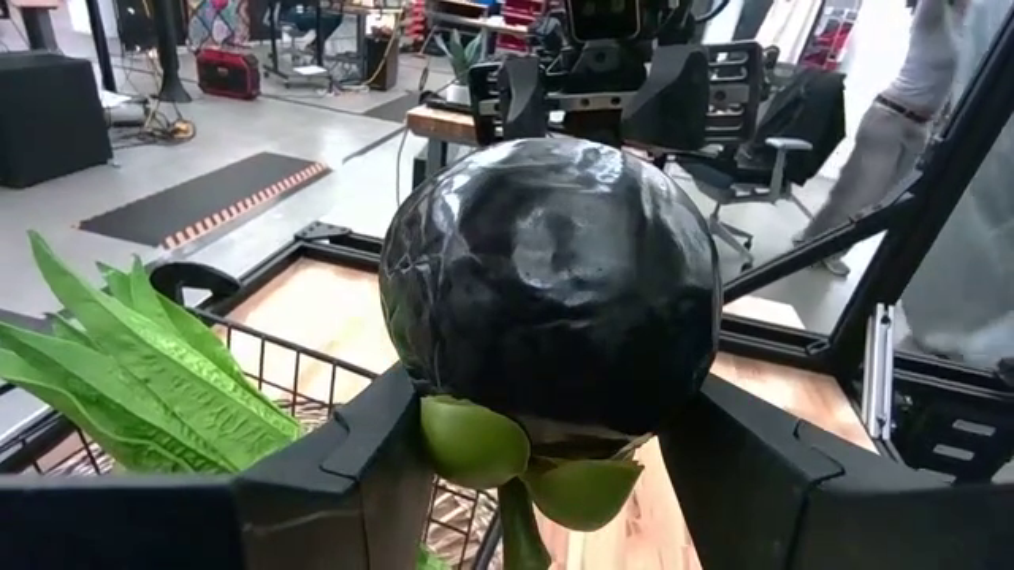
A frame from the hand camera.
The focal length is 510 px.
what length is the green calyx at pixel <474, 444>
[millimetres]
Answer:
19 millimetres
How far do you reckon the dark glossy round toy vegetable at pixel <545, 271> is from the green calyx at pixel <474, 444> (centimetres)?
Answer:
3.0 centimetres
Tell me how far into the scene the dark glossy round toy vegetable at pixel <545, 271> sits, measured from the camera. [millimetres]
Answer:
79 millimetres
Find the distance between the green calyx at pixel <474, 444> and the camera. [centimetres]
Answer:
8.1 centimetres
